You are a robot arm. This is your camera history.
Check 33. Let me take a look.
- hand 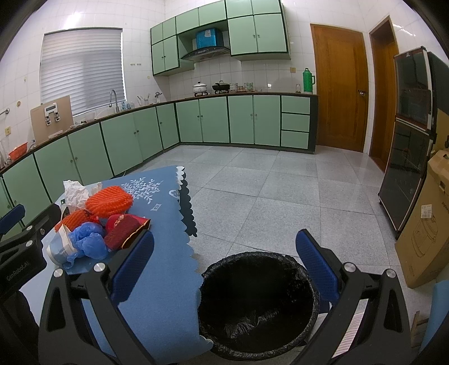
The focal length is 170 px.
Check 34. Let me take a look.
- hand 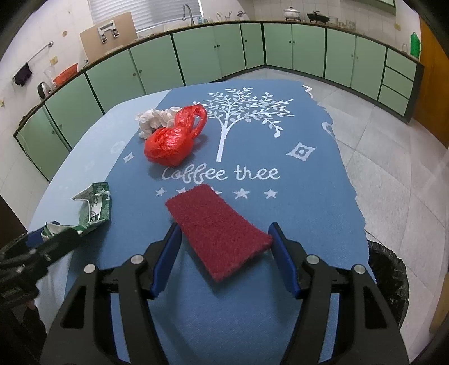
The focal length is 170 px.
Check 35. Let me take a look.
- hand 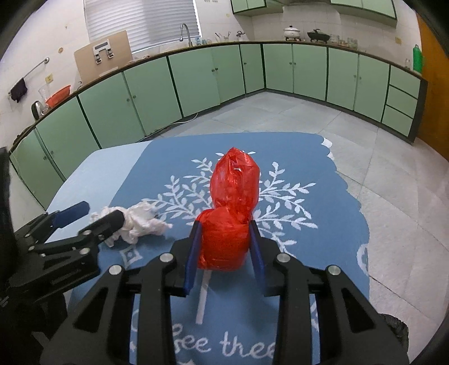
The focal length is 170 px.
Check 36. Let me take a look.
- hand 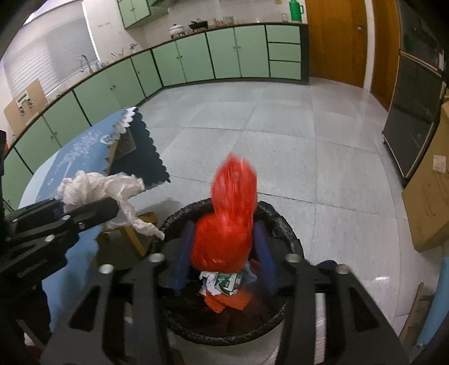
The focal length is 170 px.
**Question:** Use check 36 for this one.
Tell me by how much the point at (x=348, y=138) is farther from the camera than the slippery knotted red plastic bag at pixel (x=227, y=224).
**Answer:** 80 centimeters

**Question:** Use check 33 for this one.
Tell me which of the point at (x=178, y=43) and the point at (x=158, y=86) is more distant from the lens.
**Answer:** the point at (x=158, y=86)

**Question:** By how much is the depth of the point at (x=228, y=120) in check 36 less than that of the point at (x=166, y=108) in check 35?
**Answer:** 22 centimeters

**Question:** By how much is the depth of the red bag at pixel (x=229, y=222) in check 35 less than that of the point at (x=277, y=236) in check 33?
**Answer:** 82 centimeters

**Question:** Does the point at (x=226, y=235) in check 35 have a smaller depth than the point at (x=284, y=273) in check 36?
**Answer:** nope

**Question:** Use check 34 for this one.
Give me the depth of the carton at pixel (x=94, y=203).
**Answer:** 17 centimeters

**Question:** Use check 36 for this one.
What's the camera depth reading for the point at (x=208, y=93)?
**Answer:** 172 centimeters

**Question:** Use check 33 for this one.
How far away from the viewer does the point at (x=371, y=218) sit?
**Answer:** 88 centimeters

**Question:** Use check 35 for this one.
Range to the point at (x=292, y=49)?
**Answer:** 147 centimeters

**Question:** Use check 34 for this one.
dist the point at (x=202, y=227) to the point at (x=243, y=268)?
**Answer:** 4 centimeters

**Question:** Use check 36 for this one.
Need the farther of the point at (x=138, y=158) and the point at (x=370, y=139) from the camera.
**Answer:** the point at (x=370, y=139)

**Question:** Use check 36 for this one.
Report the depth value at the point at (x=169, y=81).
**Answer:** 218 centimeters

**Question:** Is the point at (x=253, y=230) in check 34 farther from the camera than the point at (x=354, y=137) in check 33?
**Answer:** nope

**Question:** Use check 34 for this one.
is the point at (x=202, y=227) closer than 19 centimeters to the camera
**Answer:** yep

